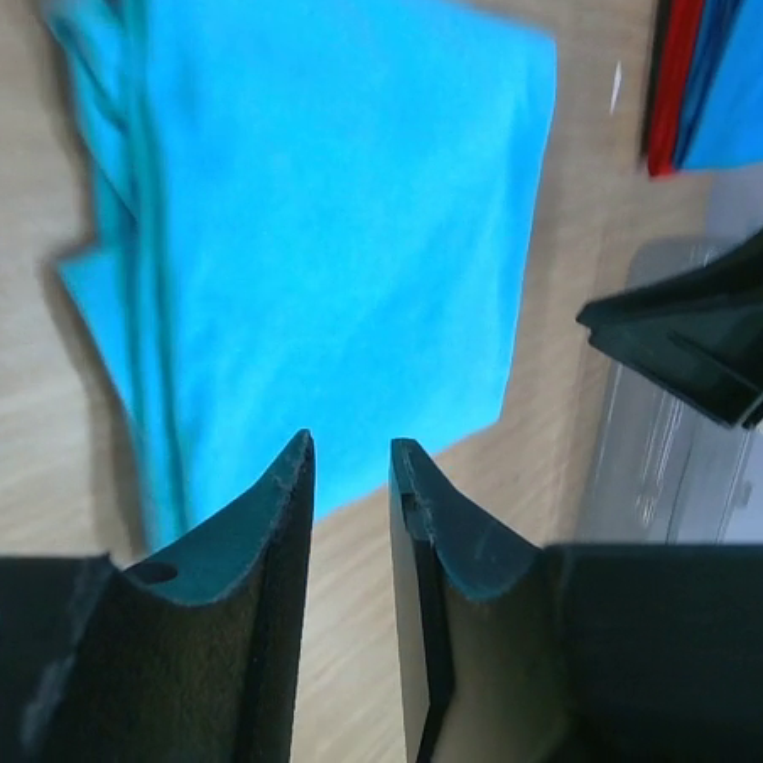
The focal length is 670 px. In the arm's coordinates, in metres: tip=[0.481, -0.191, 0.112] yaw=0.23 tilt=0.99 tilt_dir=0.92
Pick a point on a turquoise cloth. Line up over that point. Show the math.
Turquoise cloth: pixel (313, 134)
Going straight down, the gripper lands at: (158, 371)
Offset right in the image ≈ 0.060 m
Offset up in the image ≈ 0.067 m
Image right, in the arm's axes = (cos(yaw), sin(yaw)) = (cos(0.23), sin(0.23)) = (0.974, 0.228)
Image up, in the arm's axes = (-sin(yaw), cos(yaw)) = (-0.228, 0.974)
Move = offset right × image right + offset up × image up = 0.060 × (0.974, 0.228) + 0.067 × (-0.228, 0.974) = (0.043, 0.079) m
New position = tip + move = (0.481, -0.191) + (0.043, 0.079) = (0.524, -0.112) m
Distance to move = √(0.043² + 0.079²) = 0.090 m
Lined up already (within 0.02 m)? 0.090 ≥ 0.02, so no
